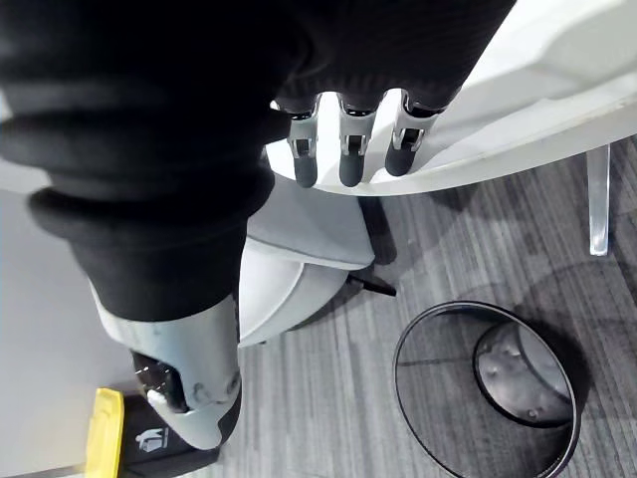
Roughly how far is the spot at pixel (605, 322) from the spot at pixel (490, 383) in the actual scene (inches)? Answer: 8.4 inches.
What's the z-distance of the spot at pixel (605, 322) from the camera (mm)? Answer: 476 millimeters.
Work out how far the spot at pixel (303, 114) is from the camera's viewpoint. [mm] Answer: 99 millimeters.
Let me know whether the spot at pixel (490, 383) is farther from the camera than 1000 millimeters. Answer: Nope.
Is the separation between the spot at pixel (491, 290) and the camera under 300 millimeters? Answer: Nope.
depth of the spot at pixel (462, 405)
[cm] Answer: 58.3 centimeters.
